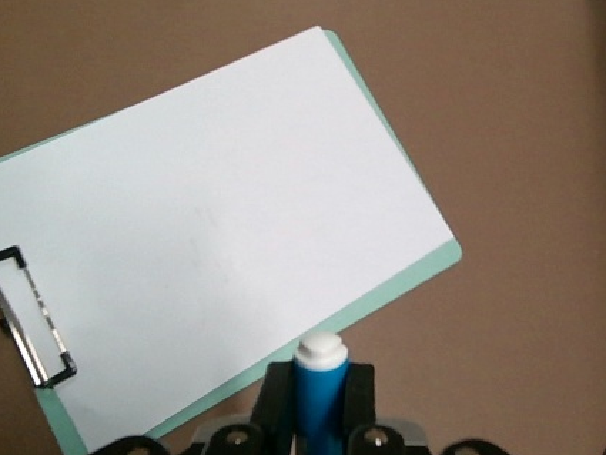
**Question:** Straight-line distance, the point at (220, 441) to the blue marker at (320, 420), in mm? No need to be exact.
**Answer:** 40

**Question:** Straight-line distance, the point at (350, 113) to the point at (40, 124), in mm? No need to be exact.
**Answer:** 231

**Question:** Straight-line distance, the point at (337, 76) to the point at (206, 97), in mm? No need to be exact.
**Answer:** 107

**Question:** Straight-line distance, the point at (469, 323) to the point at (160, 130), in mm? No need to be exact.
**Answer:** 278

